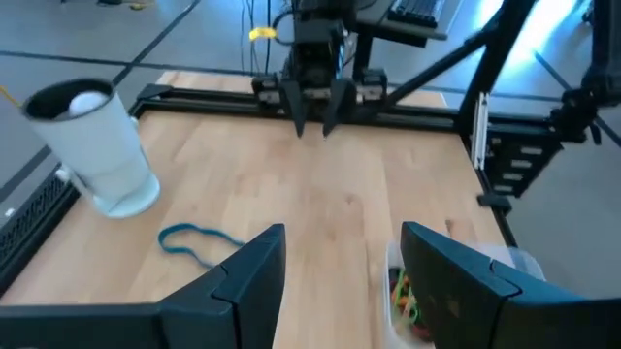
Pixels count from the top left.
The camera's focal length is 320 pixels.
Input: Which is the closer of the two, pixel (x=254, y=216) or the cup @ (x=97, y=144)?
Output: cup @ (x=97, y=144)
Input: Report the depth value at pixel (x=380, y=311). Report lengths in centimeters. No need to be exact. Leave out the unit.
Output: 43
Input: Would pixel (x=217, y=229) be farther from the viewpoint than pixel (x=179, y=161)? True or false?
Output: false
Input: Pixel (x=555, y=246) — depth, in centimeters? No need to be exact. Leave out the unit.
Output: 148
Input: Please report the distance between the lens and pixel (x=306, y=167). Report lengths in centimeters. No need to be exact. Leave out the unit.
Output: 62
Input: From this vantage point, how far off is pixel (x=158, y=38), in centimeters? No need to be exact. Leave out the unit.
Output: 288
